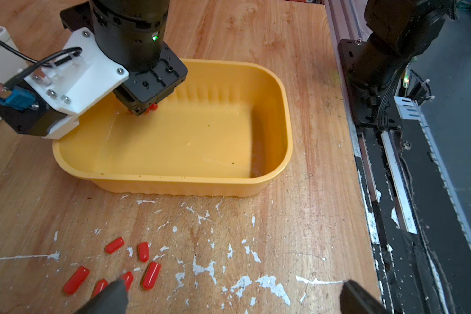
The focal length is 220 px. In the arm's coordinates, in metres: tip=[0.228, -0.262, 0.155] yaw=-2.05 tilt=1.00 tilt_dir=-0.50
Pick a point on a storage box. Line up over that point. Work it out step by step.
Storage box: at (212, 145)
Going straight down, the gripper lands at: (225, 297)
Gap right in the picture ≈ -0.020 m
Gap up in the picture ≈ 0.171 m
Picture right, in the arm's axes = (cos(yaw), sin(yaw)) = (cos(-2.05), sin(-2.05)) = (-0.461, -0.887)
Picture up, in the arm's axes = (-sin(yaw), cos(yaw)) = (0.887, -0.461)
Move = gap right · picture right + gap up · picture up = -0.020 · (-0.461, -0.887) + 0.171 · (0.887, -0.461) = (0.161, -0.061) m
New position = tip + move = (0.228, -0.262) + (0.161, -0.061) = (0.389, -0.323) m
Length of the move = √(0.161² + (-0.061)²) = 0.172 m
Already lined up (within 0.02 m)? 0.172 ≥ 0.02, so no
